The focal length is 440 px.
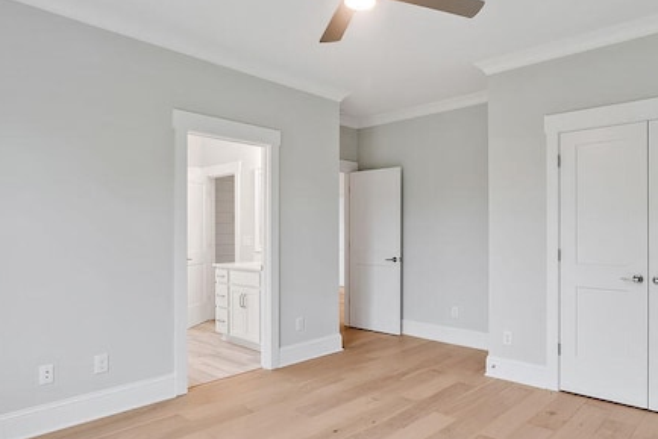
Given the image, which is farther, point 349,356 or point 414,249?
point 414,249

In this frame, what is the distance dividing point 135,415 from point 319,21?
119 inches

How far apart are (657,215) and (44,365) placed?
4141mm

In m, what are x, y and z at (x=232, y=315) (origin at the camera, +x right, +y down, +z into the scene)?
(-1.04, 1.07, 5.06)

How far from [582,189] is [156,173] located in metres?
3.22

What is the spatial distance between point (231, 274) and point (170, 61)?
2.39 m

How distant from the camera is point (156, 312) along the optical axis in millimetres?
3454

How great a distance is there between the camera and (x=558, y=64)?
3385 mm

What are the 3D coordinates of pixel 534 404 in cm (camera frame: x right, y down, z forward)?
(150, 136, 306)

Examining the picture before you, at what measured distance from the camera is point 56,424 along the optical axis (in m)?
2.99

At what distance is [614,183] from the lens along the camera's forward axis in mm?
3052

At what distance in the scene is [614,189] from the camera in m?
3.05

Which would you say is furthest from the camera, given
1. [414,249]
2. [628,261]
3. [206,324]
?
[206,324]

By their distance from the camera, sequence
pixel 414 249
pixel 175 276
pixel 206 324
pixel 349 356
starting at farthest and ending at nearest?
pixel 206 324
pixel 414 249
pixel 349 356
pixel 175 276

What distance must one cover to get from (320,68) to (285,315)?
2.31 m

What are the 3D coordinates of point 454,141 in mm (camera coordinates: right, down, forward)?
(1431, -881, 4924)

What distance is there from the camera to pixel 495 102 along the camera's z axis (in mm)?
3769

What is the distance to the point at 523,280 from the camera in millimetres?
3540

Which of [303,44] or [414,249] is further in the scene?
[414,249]

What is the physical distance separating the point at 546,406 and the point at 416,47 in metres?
2.92

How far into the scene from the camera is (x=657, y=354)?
2.83 m

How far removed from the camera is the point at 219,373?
4070mm

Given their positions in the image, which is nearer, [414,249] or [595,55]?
[595,55]
